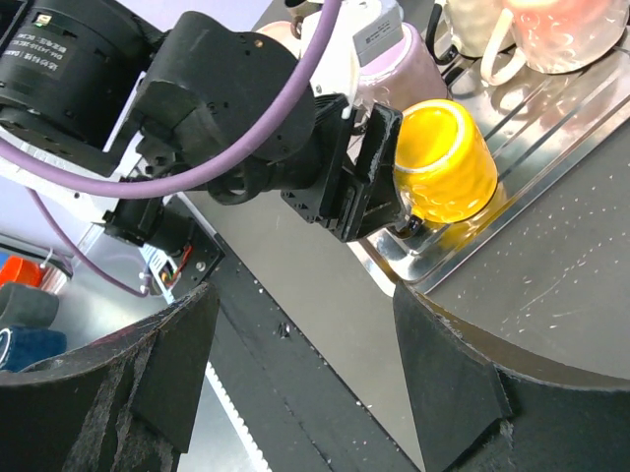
For someone looking through this camera's viewfinder, is the yellow mug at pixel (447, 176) on their right or left? -> right
Which image half, right or left, should the arm drop a lid in so it shares a side with the yellow mug? -> right
Measuring sideways from the handle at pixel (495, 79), which edge of the frame, left or right, could a ruler reach only in the longest distance? -> left
If you rotated this photo by 180 degrees, would the yellow mug be the higher of the two, compared with the handle? -> yes
Do you disagree or agree: the gripper isn't to the left of the handle in the wrist camera image. -> disagree
